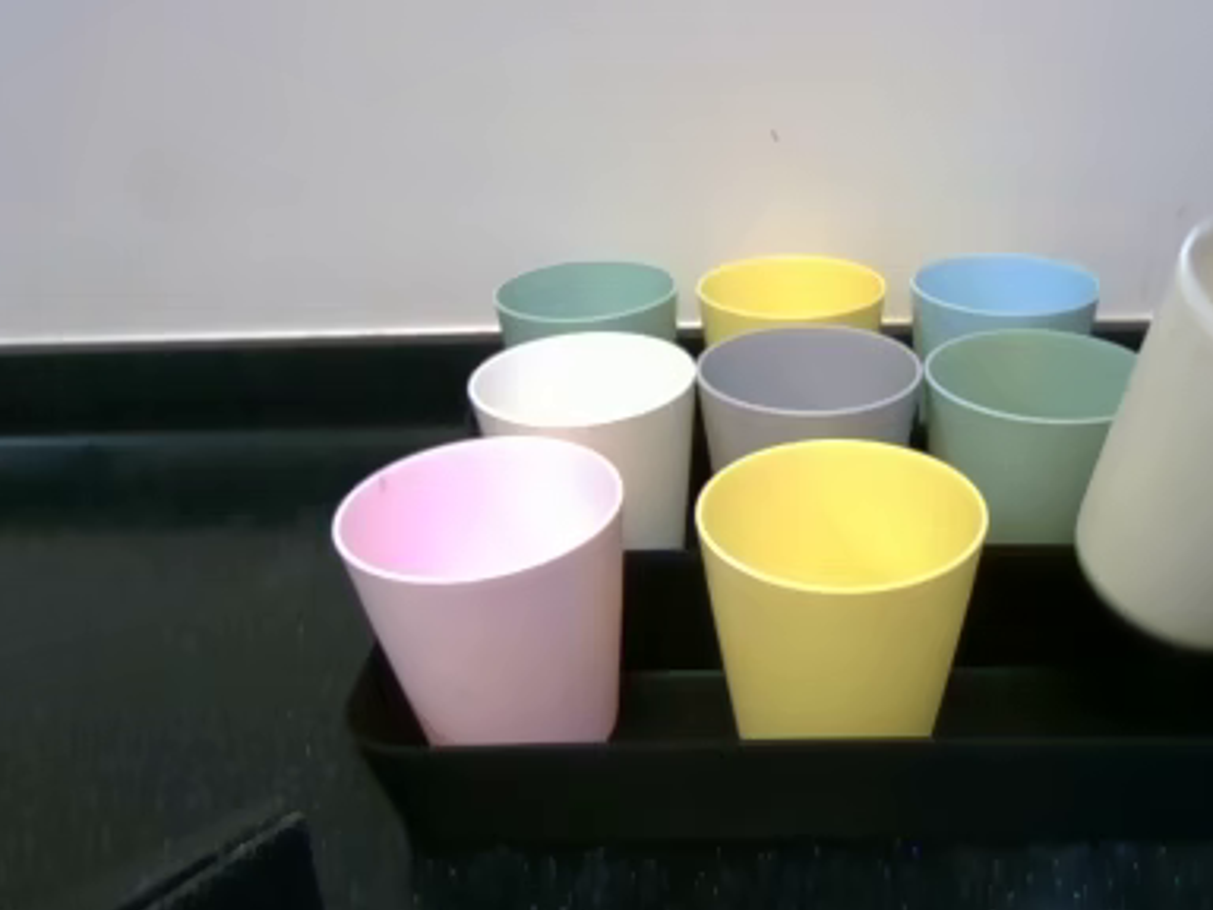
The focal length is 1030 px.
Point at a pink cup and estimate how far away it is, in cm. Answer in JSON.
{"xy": [478, 526], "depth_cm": 28.7}
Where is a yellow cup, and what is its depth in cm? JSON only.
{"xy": [844, 522], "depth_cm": 29.5}
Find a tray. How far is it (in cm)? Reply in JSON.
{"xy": [1110, 759], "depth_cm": 25.7}
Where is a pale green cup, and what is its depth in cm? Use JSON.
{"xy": [1028, 383], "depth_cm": 35.7}
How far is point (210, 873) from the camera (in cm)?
8.1
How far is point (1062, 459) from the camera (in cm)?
31.2
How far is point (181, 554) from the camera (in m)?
0.411
